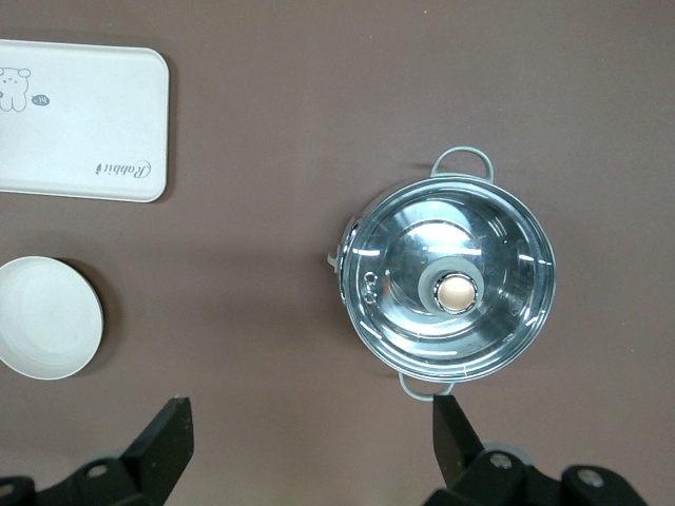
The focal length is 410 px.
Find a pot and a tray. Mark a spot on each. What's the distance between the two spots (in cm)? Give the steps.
Pot: pixel (444, 266), depth ~ 43.2 cm
Tray: pixel (85, 108), depth ~ 60.4 cm
Offset across the image ~ 54.2 cm
Depth offset = 60.4 - 43.2 = 17.2 cm
Total distance = sqrt(offset across the image**2 + depth offset**2) = sqrt(54.2**2 + 17.2**2) = 56.9 cm
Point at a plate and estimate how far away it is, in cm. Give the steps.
Location: (50, 306)
Opposite edges: (51, 258), (51, 378)
Size in the image = 378 - 258 = 120 px
True size ~ 19.6 cm
Depth = focal length * true size / size in the image = 410 * 19.6 / 120 = 67.0 cm
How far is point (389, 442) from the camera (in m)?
0.641
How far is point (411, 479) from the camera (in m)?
0.646
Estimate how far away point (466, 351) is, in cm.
50.9
